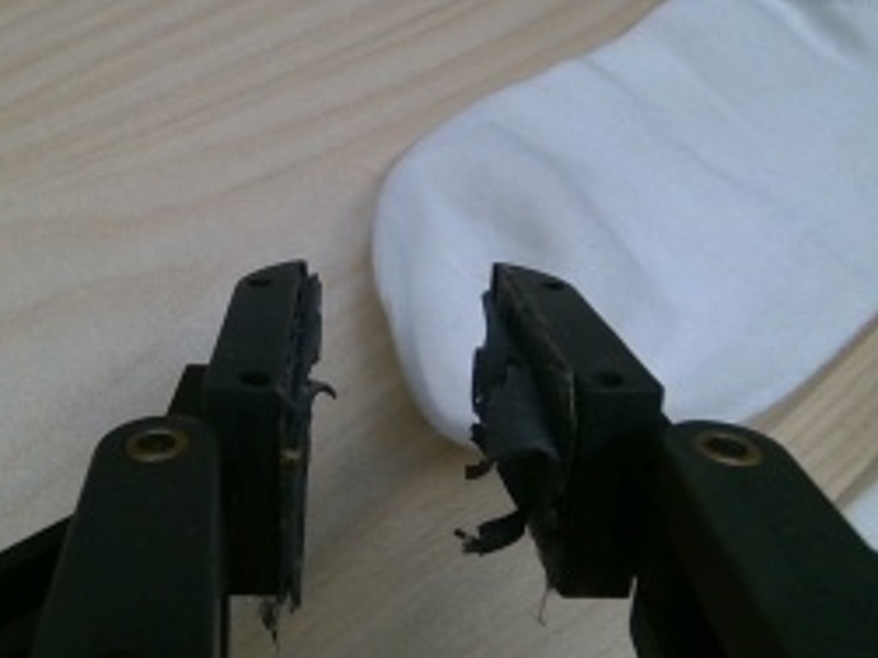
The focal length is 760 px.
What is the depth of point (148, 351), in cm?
13.2
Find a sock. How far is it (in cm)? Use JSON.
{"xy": [736, 173], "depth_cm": 16.3}
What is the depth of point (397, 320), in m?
0.121
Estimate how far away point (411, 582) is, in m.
0.119
